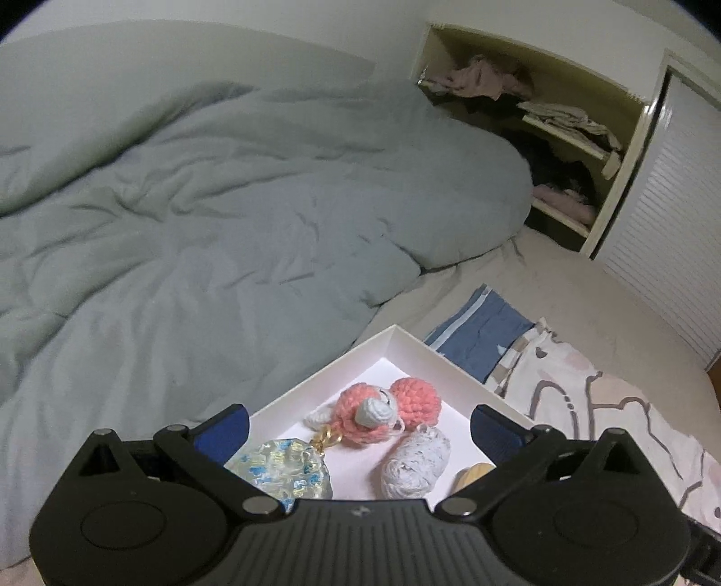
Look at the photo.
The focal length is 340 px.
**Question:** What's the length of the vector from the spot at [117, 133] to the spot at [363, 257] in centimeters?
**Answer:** About 42.2 centimeters.

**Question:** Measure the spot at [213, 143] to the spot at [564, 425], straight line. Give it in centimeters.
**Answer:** About 65.4 centimeters.

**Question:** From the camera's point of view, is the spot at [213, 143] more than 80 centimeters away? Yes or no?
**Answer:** No.

